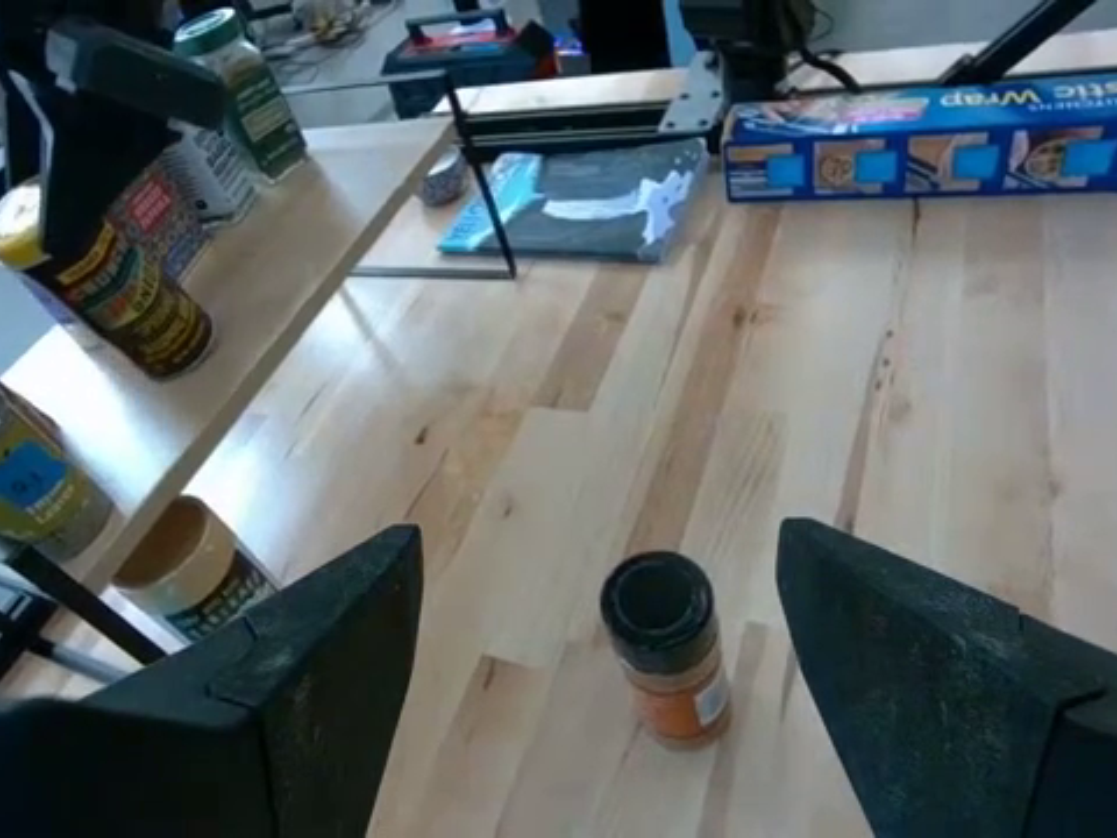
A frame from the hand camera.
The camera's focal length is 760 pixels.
In the camera's view, should the gripper head right or left to get from the jar located at (117,278) to the dark lid located at (664,645)?
(A) left
(B) right
-> (B) right
Which side edge of the image, left or right, would the jar located at (117,278) reach first if pushed sideways along the shortest route out?
(A) left
(B) right
-> (A) left
